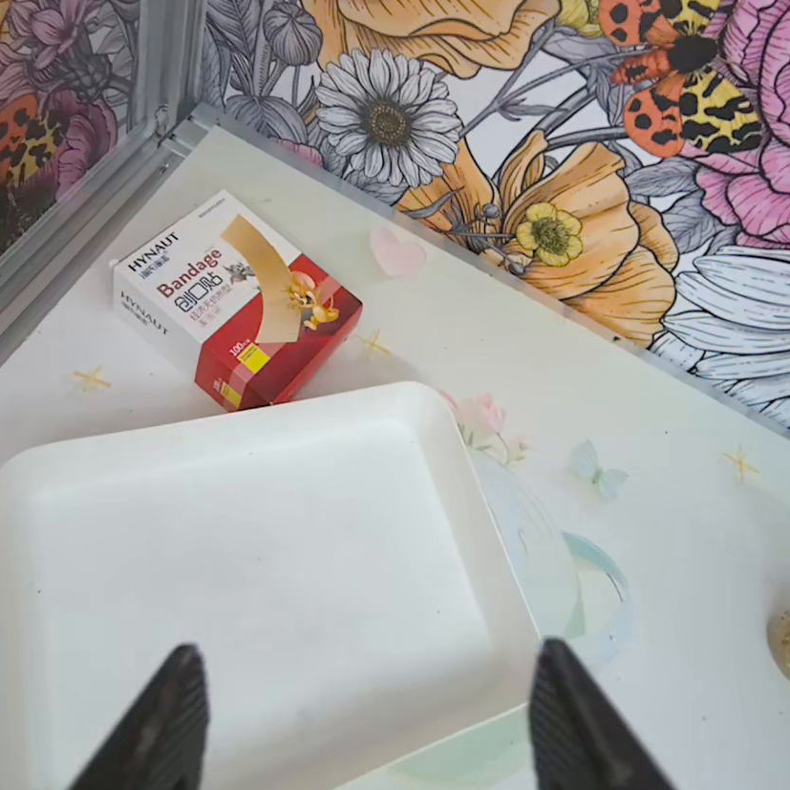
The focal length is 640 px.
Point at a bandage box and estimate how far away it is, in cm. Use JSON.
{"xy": [233, 302], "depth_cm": 41.6}
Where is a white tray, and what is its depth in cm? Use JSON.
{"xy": [284, 537], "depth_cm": 38.8}
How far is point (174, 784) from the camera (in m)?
0.08
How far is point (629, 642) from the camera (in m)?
0.43
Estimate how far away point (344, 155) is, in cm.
59.5
